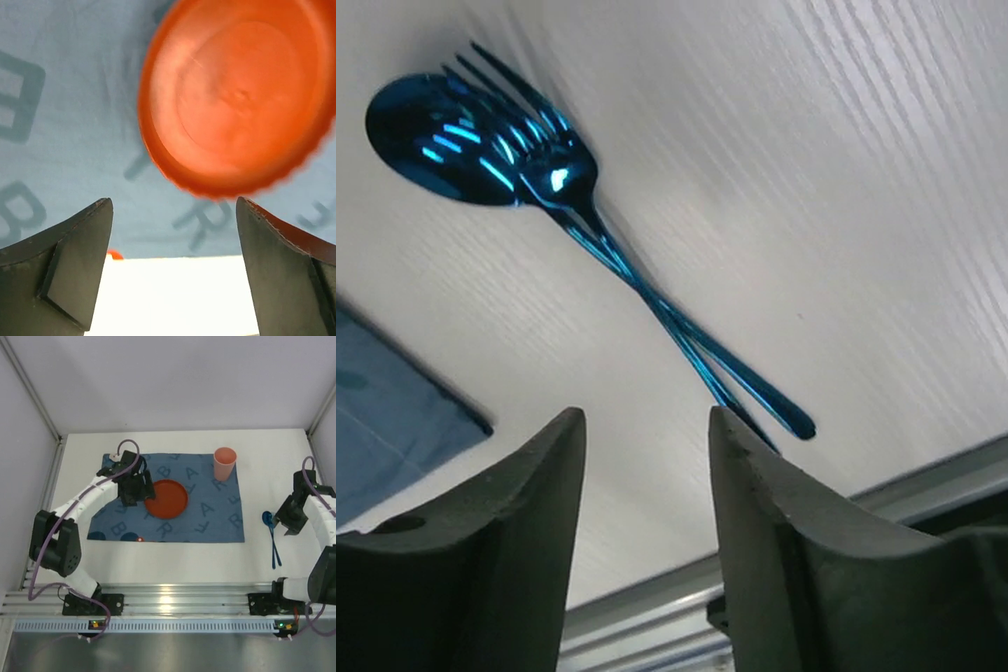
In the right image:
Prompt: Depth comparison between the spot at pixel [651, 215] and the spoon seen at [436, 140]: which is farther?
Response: spot at pixel [651, 215]

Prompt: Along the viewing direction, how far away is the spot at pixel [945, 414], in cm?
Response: 24.5

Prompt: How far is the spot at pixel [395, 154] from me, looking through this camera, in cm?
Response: 15.9

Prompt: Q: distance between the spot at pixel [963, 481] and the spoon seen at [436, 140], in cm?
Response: 27.0

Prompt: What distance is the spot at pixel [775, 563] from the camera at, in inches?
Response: 2.7

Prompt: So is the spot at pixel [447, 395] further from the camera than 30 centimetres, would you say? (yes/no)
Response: no

